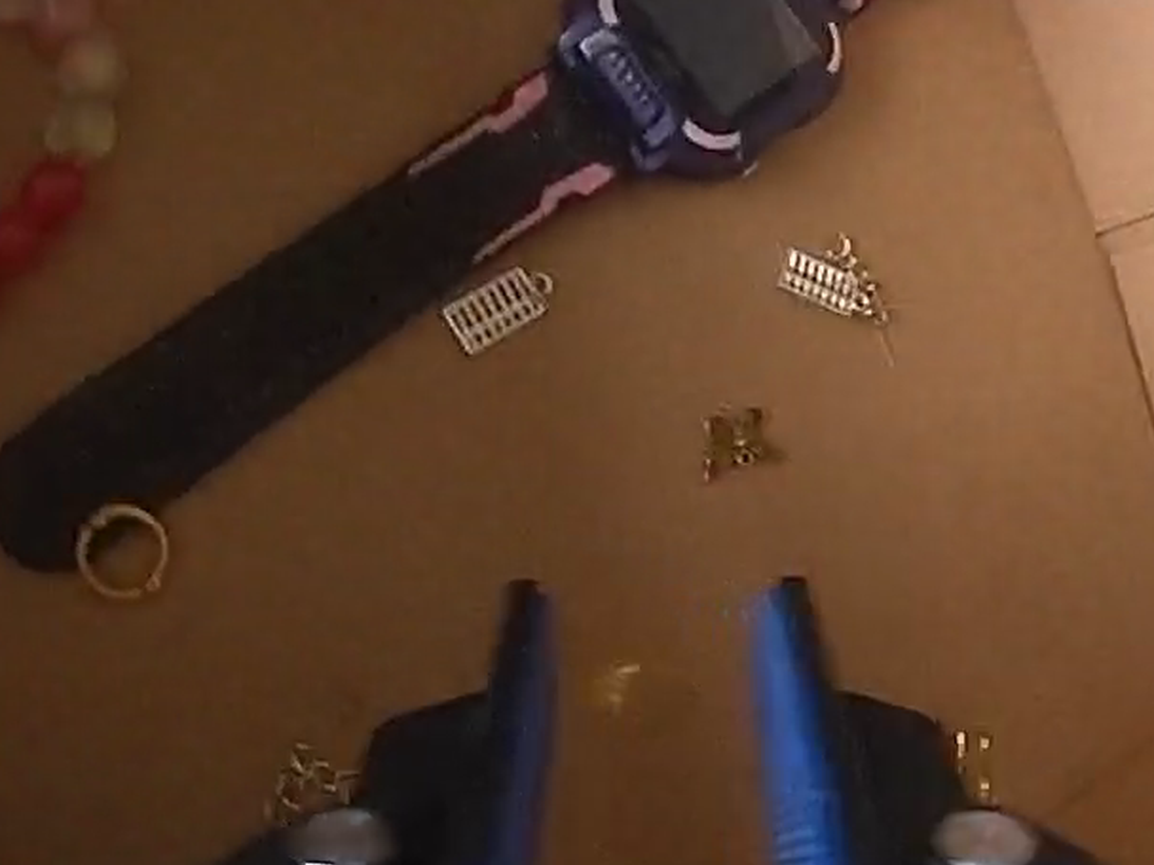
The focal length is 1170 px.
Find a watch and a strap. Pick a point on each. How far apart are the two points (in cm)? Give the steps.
Watch: at (697, 46), depth ≈ 19.1 cm
Strap: at (148, 423), depth ≈ 15.2 cm
Difference in the image plane ≈ 9.9 cm
Depth difference = 19.1 - 15.2 = 3.9 cm
Total distance = sqrt(difference in the image plane^2 + depth difference^2) = sqrt(9.9^2 + 3.9^2) = 10.6 cm
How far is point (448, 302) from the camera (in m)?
0.178
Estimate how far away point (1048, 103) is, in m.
0.251
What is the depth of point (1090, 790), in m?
0.220
